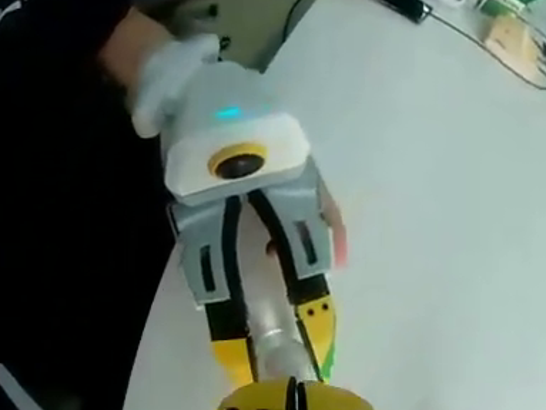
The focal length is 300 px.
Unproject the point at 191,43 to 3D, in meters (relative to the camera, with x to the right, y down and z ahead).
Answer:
(-0.041, -0.080, 0.130)

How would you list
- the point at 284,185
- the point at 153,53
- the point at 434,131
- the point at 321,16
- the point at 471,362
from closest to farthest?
1. the point at 153,53
2. the point at 284,185
3. the point at 471,362
4. the point at 434,131
5. the point at 321,16

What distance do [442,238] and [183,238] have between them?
0.23m

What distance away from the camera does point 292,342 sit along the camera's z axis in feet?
0.52

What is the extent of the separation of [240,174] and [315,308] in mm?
83

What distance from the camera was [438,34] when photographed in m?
0.36

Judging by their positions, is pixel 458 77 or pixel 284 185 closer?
pixel 284 185

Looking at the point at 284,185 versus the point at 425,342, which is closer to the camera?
the point at 284,185

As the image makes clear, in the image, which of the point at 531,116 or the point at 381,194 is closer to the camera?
the point at 381,194

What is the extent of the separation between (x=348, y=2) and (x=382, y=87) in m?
0.17

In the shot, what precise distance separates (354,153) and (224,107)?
0.19 meters

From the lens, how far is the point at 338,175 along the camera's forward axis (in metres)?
0.27

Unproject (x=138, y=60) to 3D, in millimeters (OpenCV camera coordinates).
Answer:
(-148, -159, 280)

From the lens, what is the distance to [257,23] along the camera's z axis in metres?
1.39

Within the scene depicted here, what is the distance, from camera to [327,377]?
0.15 metres

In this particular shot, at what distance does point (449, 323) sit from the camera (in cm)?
22.9

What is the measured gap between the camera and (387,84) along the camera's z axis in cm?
30.7

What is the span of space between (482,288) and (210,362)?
26.5 centimetres

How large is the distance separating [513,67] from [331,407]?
1.830 feet

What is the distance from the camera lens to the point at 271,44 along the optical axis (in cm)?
132.6

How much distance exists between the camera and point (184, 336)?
216 millimetres

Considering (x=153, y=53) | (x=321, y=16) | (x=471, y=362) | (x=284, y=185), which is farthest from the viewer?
(x=321, y=16)

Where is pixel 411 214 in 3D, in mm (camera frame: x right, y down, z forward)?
(127, 7, 260)
